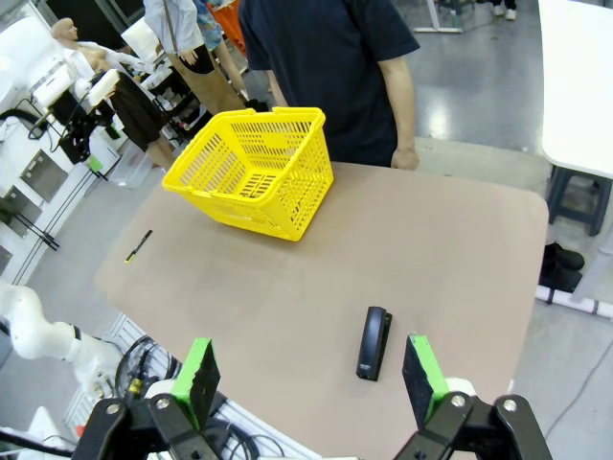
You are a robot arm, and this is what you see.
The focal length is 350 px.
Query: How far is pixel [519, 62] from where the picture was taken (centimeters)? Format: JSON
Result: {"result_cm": 214.4}
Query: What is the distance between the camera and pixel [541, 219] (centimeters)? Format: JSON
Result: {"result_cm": 55.5}
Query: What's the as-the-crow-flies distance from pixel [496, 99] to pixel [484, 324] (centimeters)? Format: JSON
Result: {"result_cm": 215.3}
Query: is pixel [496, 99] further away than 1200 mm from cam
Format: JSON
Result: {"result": true}
